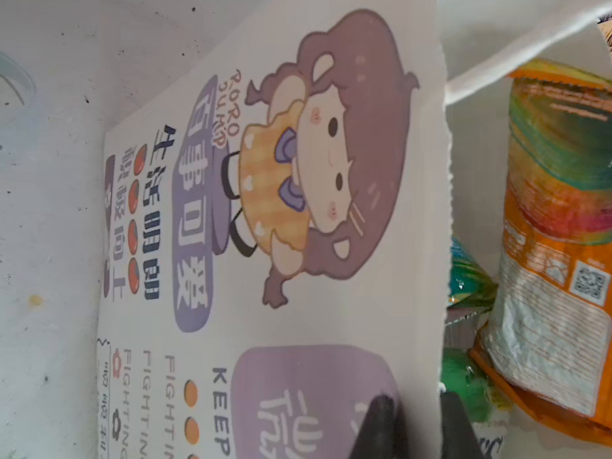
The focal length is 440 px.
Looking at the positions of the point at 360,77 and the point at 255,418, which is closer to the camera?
the point at 360,77

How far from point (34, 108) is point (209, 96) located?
6.26 inches

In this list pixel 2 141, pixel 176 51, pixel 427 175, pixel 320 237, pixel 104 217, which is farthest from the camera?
pixel 176 51

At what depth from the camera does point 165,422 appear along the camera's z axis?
204 millimetres

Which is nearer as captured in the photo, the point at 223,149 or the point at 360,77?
the point at 360,77

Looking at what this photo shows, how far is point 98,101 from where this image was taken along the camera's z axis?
312 mm

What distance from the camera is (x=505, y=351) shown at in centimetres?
16.3

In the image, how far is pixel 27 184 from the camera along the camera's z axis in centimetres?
28.7

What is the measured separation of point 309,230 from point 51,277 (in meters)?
0.216

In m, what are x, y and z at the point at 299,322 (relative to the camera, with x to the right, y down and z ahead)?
(0.000, 0.023, 0.127)

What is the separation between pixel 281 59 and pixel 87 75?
215 mm

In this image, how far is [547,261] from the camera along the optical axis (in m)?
0.142

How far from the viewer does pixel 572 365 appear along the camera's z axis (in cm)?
14.6

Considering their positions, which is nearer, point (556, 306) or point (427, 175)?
point (427, 175)

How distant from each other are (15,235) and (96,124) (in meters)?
0.073

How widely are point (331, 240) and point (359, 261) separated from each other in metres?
0.012

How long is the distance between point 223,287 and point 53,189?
6.96 inches

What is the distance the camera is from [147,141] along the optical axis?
236mm

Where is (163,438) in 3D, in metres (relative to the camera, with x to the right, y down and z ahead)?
(-0.052, 0.076, 0.206)

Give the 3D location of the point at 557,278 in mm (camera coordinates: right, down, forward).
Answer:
(87, 17, 141)

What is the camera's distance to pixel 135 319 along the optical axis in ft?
0.774

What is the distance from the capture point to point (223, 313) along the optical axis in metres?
0.164

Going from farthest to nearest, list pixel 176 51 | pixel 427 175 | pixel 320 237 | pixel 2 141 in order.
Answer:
pixel 176 51, pixel 2 141, pixel 320 237, pixel 427 175
